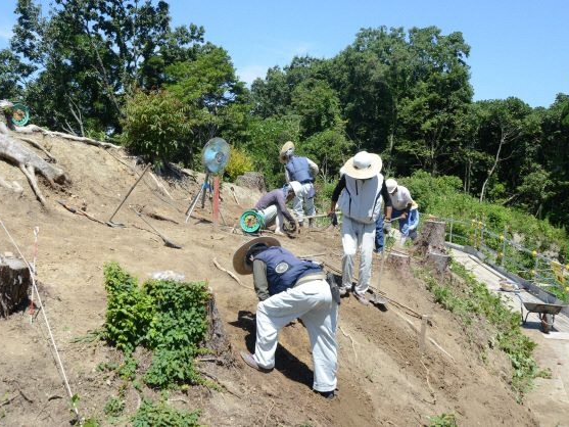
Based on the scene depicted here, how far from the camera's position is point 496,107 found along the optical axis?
29.7m

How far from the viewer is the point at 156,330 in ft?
16.0

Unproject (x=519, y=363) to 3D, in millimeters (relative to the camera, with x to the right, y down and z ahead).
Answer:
(3435, 2189, 8646)

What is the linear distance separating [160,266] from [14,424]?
3.35m

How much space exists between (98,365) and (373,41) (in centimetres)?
3392

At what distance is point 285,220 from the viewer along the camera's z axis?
11.2 meters

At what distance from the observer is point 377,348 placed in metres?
6.88

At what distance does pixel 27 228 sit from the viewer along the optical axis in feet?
26.3

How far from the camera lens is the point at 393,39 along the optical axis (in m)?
35.3

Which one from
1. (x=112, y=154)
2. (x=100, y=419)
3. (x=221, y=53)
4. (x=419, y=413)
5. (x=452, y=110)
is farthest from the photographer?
(x=452, y=110)

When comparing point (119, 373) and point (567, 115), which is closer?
point (119, 373)

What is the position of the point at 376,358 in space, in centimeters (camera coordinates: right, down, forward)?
(105, 164, 670)

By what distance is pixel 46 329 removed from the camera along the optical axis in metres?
4.97

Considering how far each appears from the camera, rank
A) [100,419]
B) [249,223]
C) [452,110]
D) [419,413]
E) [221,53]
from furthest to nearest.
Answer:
[452,110], [221,53], [249,223], [419,413], [100,419]

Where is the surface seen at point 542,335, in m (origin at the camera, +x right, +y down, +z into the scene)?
(4.24, 2.00, 9.71)

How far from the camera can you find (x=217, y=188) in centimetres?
1020

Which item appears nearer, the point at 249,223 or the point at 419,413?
the point at 419,413

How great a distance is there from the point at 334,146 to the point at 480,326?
21338mm

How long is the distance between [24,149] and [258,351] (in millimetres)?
7162

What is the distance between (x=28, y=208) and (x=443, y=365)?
648 cm

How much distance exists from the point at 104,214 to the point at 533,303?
7.45m

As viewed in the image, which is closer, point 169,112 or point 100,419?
point 100,419

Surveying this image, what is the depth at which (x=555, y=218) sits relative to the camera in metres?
27.9
